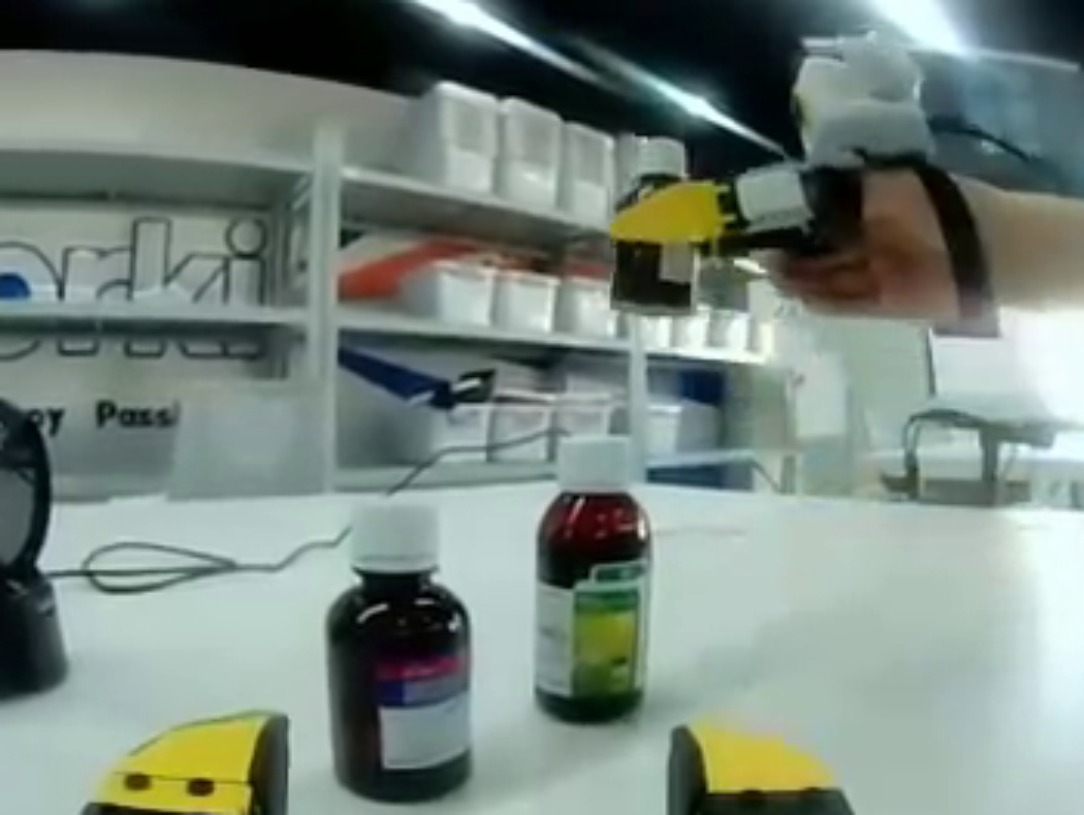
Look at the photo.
> With a horizontal ruler's zero at the left edge of the photo, which has the smaller reading, the dark medicine bottle at 397,627 or the small dark bottle at 593,602?
the dark medicine bottle
> Which side of the small dark bottle at 593,602, left or right from the camera's view, is farther from the dark medicine bottle at 397,627 for a hand to reach in?
right
